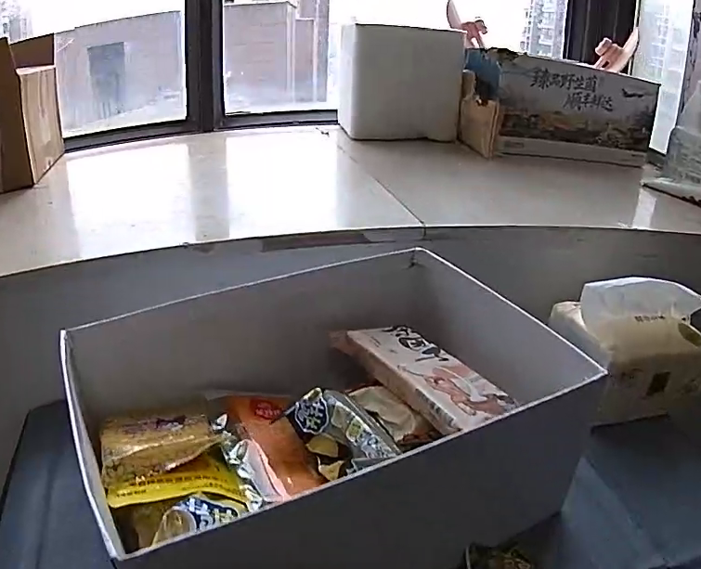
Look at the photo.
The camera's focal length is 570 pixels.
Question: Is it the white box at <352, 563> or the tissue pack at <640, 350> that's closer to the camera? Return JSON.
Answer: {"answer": "white box"}

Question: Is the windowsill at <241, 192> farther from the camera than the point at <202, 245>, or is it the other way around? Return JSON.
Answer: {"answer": "windowsill at <241, 192>"}

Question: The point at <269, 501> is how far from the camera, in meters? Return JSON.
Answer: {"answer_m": 0.321}

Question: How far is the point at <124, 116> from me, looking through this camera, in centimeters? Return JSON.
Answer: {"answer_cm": 93.0}

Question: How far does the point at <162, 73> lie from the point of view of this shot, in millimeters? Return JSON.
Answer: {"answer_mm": 918}

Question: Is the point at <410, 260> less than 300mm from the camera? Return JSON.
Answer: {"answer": false}

